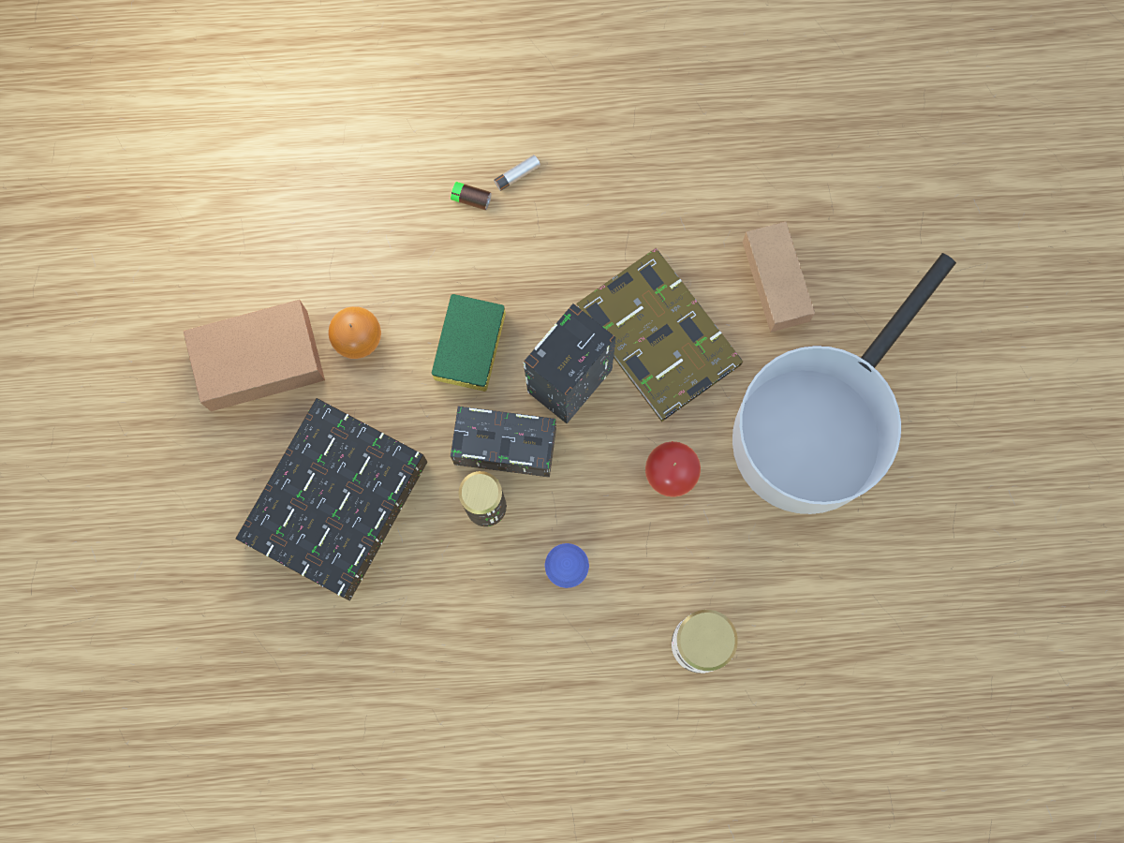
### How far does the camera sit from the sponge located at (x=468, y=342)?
1.9 meters

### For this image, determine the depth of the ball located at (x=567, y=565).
1.9 meters

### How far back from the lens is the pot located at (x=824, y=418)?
2.0 meters

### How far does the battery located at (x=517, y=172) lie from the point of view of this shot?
2.0 meters

